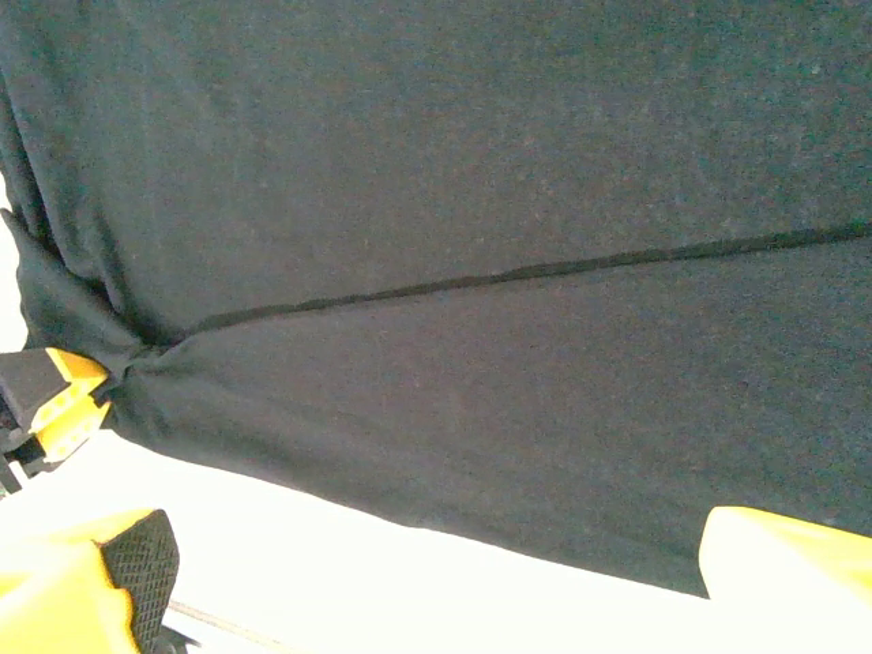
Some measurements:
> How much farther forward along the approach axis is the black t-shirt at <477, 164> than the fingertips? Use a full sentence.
Measured along the approach axis, the fingertips are short of the black t-shirt at <477, 164> by 15.3 centimetres.
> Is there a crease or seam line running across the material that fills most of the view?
Yes, a dark line runs across it.
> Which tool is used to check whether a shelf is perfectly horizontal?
A spirit level
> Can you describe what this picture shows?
A large piece of dark fabric lies on a bright white surface, with yellow and black gripper parts around it, one of them pinching the cloth at the left.
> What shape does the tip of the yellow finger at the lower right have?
It has a rounded, blunt tip.
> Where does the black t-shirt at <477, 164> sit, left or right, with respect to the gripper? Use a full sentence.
From the hand's current position, the black t-shirt at <477, 164> is to the right.
